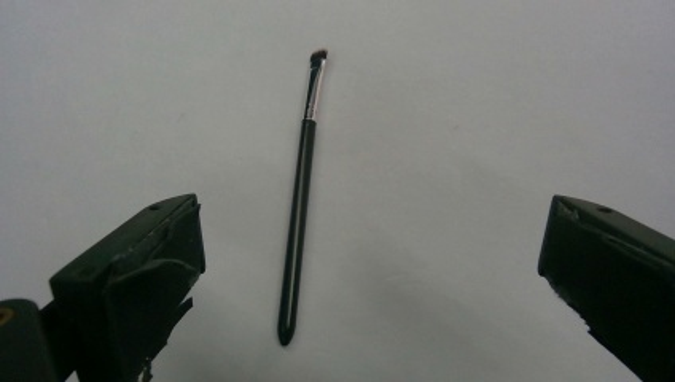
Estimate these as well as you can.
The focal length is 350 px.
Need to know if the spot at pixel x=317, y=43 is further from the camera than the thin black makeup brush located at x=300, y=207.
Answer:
Yes.
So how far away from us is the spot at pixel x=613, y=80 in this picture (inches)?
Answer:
7.6 inches.
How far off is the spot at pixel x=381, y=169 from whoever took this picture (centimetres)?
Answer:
17.3 centimetres.
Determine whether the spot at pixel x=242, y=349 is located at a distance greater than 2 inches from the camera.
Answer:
Yes.
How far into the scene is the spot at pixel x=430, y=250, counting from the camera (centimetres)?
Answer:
15.8 centimetres.
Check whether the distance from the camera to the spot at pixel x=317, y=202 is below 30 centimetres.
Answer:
Yes.
